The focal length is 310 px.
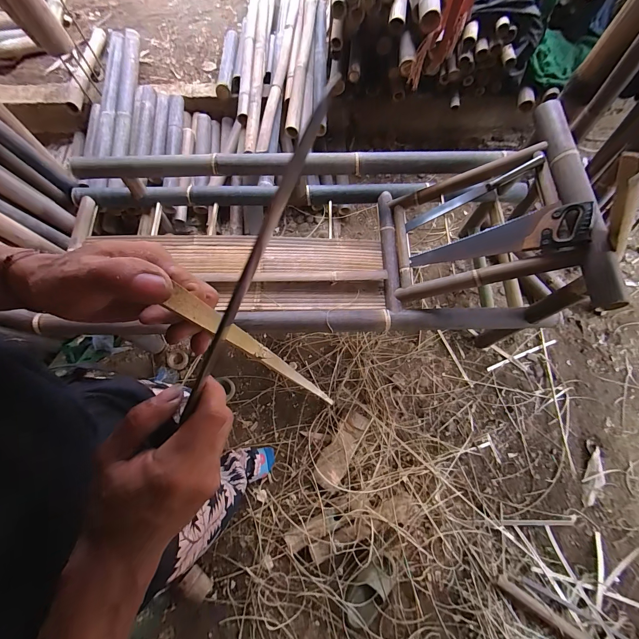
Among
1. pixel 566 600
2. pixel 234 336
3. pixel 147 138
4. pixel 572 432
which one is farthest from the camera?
pixel 147 138

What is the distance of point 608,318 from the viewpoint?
1.362 m

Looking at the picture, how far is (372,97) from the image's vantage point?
1507 millimetres

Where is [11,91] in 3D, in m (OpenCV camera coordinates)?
(-1.444, -1.071, 1.440)

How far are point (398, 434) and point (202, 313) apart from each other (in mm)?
1115

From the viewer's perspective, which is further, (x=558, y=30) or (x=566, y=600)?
(x=558, y=30)

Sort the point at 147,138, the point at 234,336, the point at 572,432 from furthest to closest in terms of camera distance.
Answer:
the point at 147,138 → the point at 572,432 → the point at 234,336

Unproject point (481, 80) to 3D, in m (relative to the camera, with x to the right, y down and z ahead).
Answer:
(0.730, -1.083, 1.423)

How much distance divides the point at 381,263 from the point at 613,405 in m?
1.078

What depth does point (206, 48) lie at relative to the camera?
5.361 feet

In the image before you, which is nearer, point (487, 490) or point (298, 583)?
point (298, 583)

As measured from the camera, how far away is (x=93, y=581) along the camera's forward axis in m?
0.195

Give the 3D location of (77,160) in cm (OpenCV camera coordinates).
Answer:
(-81.0, -53.3, 103.3)

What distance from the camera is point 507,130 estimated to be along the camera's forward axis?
1.637m

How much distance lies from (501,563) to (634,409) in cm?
77.9

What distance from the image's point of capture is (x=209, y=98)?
58.99 inches

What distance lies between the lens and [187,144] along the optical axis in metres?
1.481

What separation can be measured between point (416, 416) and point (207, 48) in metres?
2.092

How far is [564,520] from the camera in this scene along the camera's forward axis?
43.94 inches

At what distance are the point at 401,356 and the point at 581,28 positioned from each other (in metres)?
1.575

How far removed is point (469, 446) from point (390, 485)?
1.145ft

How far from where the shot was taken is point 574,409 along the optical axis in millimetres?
1243

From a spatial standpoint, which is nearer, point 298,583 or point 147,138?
point 298,583
